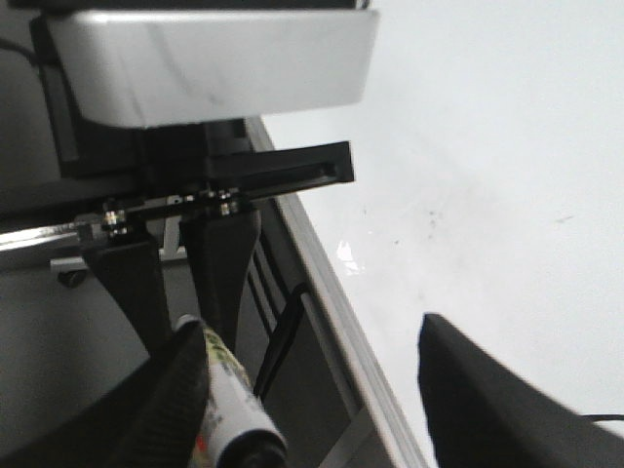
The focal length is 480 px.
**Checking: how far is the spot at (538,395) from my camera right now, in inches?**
3.1 in

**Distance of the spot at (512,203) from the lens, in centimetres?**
33.0 cm

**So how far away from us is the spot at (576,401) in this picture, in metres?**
0.264 m

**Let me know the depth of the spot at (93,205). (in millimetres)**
159 mm

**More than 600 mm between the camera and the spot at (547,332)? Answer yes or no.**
no

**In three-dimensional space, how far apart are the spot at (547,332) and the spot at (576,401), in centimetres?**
3.9 cm

